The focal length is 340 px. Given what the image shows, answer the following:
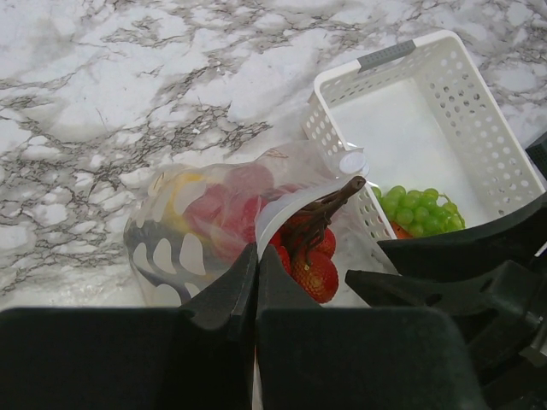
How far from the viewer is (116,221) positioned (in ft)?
1.161

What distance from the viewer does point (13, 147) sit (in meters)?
0.344

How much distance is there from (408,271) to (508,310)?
0.107m

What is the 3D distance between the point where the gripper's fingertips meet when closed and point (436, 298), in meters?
0.088

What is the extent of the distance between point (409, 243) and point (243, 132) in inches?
9.99

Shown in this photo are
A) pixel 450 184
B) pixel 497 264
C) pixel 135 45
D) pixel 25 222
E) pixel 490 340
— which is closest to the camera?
pixel 490 340

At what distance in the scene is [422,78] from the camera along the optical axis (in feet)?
1.508

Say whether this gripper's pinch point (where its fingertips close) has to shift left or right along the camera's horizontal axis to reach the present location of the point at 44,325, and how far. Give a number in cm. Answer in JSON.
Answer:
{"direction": "left", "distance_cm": 1.6}

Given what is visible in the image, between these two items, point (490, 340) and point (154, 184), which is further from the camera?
point (154, 184)

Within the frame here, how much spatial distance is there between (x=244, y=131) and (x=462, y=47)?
28.0 cm

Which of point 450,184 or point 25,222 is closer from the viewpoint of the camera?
point 25,222

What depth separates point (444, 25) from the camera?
0.511m

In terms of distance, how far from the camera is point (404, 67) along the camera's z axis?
1.391 feet

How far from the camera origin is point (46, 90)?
362 mm

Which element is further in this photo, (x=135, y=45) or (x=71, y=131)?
(x=135, y=45)

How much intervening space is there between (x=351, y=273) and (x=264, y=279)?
13.8cm

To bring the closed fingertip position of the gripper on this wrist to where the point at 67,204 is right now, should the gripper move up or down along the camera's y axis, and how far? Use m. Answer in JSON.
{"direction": "up", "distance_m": 0.024}

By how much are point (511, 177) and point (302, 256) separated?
333 mm

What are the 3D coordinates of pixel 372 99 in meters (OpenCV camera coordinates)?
(0.130, -0.148, 0.451)

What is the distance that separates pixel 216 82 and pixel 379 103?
219mm

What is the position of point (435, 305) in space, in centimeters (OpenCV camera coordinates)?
(7.5, 4.5, 15.7)

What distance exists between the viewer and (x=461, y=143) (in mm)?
450

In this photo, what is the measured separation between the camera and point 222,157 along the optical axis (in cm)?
39.3

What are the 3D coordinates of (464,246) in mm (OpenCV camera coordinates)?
(105, 21, 185)

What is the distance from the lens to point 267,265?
0.114m

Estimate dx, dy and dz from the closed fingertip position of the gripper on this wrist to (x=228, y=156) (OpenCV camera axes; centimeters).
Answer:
(-4.9, -8.1, 24.6)

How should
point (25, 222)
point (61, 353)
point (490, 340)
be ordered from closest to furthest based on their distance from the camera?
point (61, 353) < point (490, 340) < point (25, 222)
